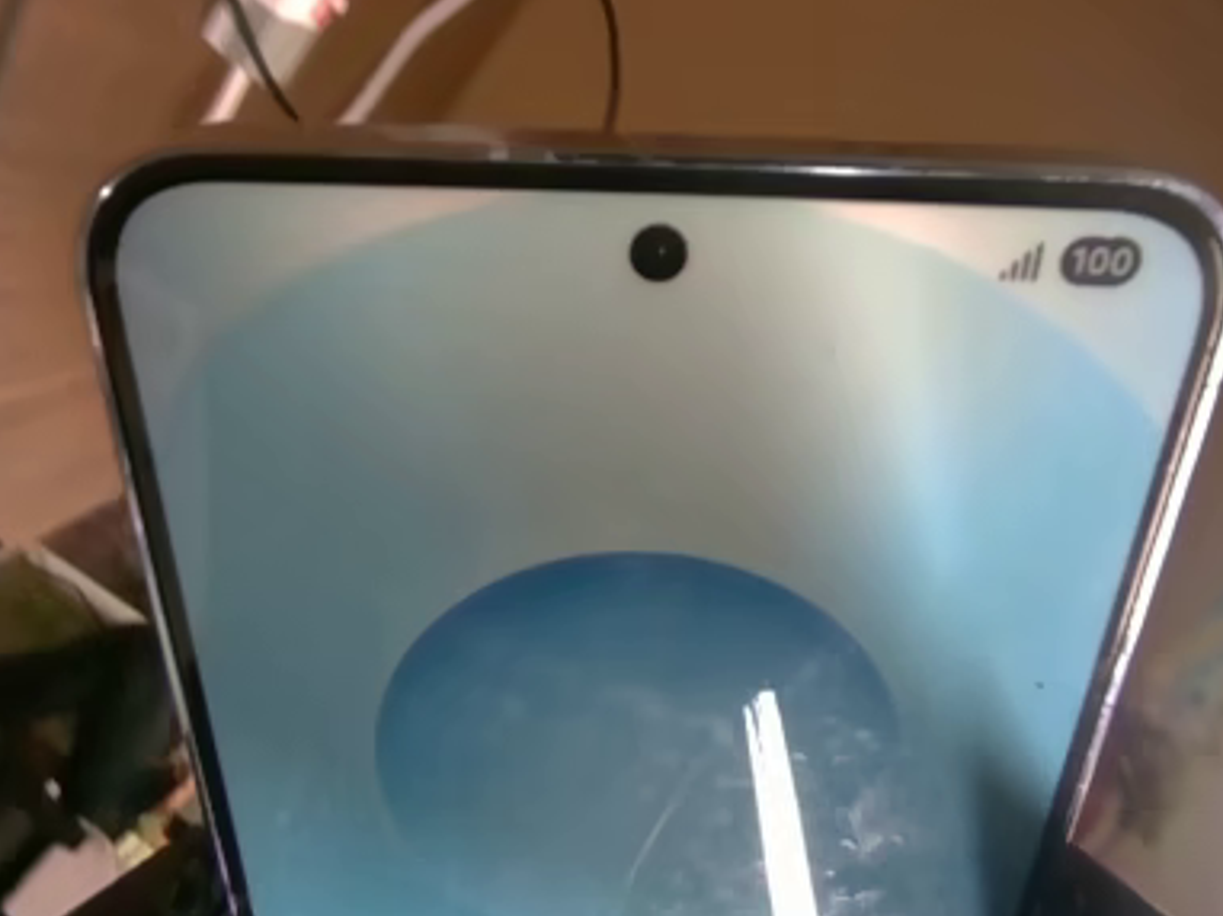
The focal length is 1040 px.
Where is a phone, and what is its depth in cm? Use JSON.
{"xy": [664, 453], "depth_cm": 7.2}
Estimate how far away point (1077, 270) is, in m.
0.065
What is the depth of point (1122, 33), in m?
0.753
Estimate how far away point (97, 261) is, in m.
0.066
